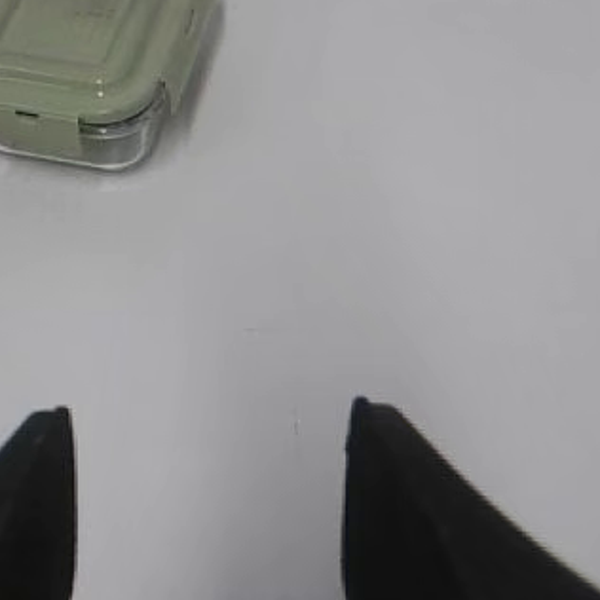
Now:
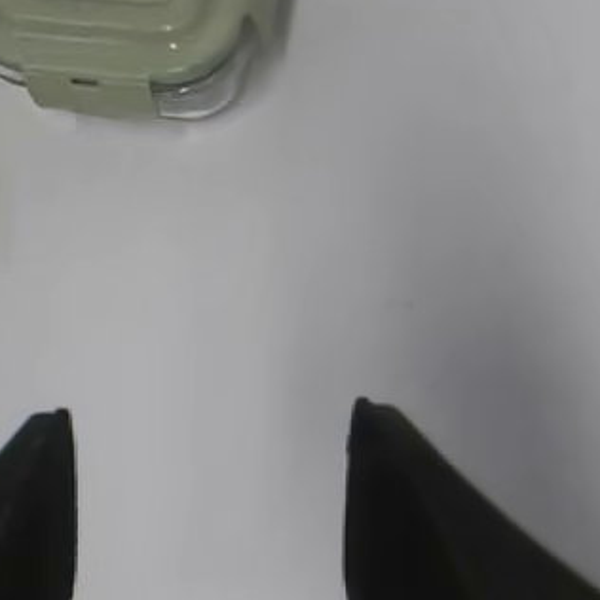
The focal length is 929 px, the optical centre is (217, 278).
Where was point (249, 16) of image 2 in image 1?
[164, 83]
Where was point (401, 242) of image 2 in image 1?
[268, 277]
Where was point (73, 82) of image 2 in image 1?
[17, 114]
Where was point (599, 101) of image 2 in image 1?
[425, 193]
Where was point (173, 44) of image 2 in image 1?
[101, 93]
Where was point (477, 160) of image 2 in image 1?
[331, 225]
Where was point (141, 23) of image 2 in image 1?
[79, 75]
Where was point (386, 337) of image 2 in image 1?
[250, 345]
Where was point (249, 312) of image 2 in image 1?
[139, 319]
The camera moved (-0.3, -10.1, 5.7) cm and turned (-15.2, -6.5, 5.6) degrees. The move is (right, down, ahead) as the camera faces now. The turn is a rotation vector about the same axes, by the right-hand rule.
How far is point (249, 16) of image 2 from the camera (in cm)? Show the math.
Match in image 1: (164, 83)
Lens distortion: small
Without the rotation = (164, 83) rotated by (15.2, 6.5, -5.6) degrees = (236, -194)
Parallax in y = -194 − 16 = -210 px
Pixels from centre = -194 − 278 = -472 px
Depth = (focal length × move down − pixels from centre × move ahead) ÷ parallax = (929 × (-10.1) − (-472) × 5.7) ÷ (-210) = (-9382.9 − (-2690.4)) ÷ (-210) = -6692.5 ÷ (-210) = 31.9 cm
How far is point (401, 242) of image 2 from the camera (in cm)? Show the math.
Match in image 1: (268, 277)
Lens distortion: small
Without the rotation = (268, 277) rotated by (15.2, 6.5, -5.6) degrees = (366, 12)
Parallax in y = 12 − 242 = -230 px
Pixels from centre = 12 − 278 = -266 px
Depth = (focal length × move down − pixels from centre × move ahead) ÷ parallax = (929 × (-10.1) − (-266) × 5.7) ÷ (-230) = (-9382.9 − (-1516.2)) ÷ (-230) = -7866.7 ÷ (-230) = 34.2 cm
